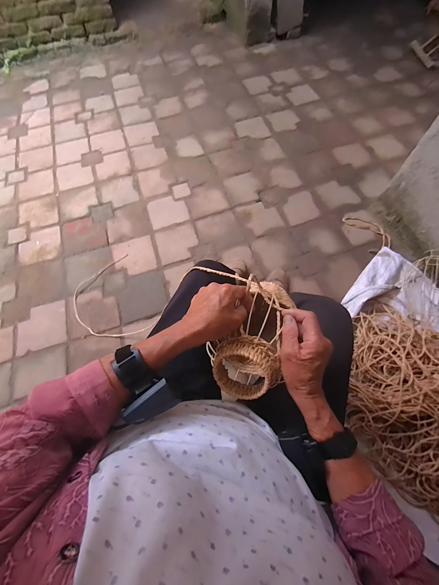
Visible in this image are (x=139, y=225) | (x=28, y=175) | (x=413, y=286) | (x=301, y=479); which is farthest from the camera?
(x=28, y=175)

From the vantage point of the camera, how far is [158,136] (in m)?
1.464

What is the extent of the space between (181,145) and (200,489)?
1.593m

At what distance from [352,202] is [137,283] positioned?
3.651 feet

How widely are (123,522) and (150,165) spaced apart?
149.9 cm

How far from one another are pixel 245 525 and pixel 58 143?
1.951 meters

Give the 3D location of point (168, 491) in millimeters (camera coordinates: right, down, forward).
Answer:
(-42, 166, 204)

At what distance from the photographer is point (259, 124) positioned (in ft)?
4.806

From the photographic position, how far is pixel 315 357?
1.089ft

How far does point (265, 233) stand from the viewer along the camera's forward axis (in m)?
1.141

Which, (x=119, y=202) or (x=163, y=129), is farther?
(x=163, y=129)

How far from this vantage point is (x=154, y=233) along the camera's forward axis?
1.162m

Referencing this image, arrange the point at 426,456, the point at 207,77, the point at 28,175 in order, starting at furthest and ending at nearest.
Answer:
the point at 207,77
the point at 28,175
the point at 426,456

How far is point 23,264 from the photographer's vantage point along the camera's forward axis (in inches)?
44.23

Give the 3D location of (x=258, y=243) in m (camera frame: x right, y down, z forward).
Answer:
(0.177, -0.222, 1.110)

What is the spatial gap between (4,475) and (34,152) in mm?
1852

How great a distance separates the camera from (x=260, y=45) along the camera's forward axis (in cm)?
190.2

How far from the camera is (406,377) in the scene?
769 millimetres

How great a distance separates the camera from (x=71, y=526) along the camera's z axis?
17.9 centimetres

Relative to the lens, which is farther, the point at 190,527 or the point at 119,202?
the point at 119,202

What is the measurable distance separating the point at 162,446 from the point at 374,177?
60.45 inches

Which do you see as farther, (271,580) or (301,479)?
(301,479)

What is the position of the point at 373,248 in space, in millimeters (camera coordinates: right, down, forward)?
(687, -196, 1093)
